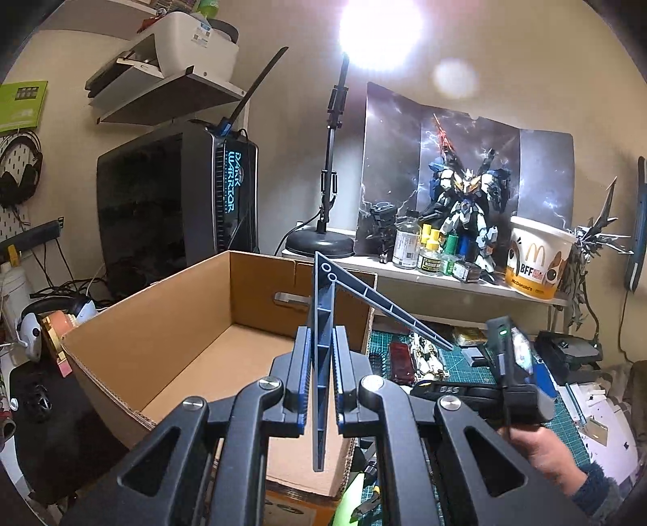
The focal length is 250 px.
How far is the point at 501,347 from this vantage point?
0.640 feet

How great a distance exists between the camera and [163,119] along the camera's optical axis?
23.04 inches

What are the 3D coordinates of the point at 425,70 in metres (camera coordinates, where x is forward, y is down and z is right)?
(0.446, -0.518, 0.264)

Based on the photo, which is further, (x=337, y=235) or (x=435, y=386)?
(x=337, y=235)

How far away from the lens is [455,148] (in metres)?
0.49

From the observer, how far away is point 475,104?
0.44m

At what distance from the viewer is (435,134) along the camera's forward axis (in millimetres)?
495

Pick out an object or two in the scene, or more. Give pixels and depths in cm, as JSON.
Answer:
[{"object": "open cardboard box", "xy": [162, 323], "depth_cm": 28.7}, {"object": "shelf", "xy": [404, 274], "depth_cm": 44.9}]

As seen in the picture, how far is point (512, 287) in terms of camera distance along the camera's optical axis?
0.41m

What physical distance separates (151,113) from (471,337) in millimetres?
1024

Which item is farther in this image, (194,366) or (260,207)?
(260,207)

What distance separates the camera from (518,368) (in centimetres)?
17.4

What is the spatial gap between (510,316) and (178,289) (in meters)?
0.72

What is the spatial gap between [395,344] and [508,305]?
14.15 inches

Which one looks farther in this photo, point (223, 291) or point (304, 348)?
point (223, 291)

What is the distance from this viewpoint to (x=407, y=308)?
0.56 m

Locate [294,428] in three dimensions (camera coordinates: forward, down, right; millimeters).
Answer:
(67, 49, -9)

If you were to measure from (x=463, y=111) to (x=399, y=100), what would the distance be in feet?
0.58
